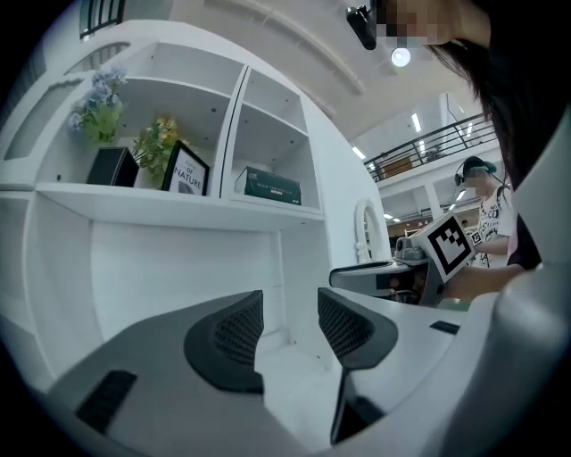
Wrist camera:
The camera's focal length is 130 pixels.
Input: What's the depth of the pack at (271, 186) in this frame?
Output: 12.1 inches.
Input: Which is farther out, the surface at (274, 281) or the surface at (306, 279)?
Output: The surface at (274, 281).
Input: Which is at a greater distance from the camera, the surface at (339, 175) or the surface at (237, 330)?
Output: The surface at (339, 175).
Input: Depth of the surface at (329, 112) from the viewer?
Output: 151.8 inches.
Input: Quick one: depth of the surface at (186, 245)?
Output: 14.3 inches.
